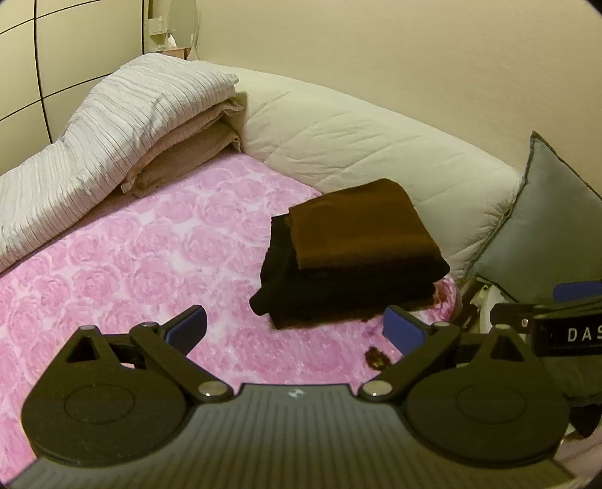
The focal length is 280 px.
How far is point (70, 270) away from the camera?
0.457 meters

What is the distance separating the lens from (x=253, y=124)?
2.603 ft

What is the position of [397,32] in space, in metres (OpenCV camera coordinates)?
(0.262, -0.533, 0.546)

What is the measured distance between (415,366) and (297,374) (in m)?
0.350

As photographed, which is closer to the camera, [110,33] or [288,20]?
[288,20]

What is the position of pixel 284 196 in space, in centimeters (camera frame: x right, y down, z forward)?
(-3.2, -10.5, 70.5)

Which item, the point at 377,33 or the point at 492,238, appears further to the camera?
the point at 377,33

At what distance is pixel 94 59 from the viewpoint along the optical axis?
3.510 ft

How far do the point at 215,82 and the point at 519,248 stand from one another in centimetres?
88.2

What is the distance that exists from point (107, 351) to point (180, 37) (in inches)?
63.84

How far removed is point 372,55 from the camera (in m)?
0.626

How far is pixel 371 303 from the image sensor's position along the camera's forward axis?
1.413 feet

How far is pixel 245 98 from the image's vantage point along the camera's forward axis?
790 millimetres

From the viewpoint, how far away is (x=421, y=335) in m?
0.090

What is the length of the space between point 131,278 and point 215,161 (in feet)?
1.549

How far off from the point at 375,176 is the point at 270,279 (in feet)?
1.153

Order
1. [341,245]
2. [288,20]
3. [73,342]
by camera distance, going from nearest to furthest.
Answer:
1. [73,342]
2. [341,245]
3. [288,20]

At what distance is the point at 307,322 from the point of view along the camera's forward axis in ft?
1.438

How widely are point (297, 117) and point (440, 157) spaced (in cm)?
38.0

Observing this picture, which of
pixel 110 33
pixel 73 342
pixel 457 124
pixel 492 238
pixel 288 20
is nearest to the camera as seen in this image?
pixel 73 342

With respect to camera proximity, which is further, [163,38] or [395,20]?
[163,38]

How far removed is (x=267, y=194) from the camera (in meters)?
0.707

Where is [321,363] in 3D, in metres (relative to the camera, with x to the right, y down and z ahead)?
(0.037, 0.188, 0.387)
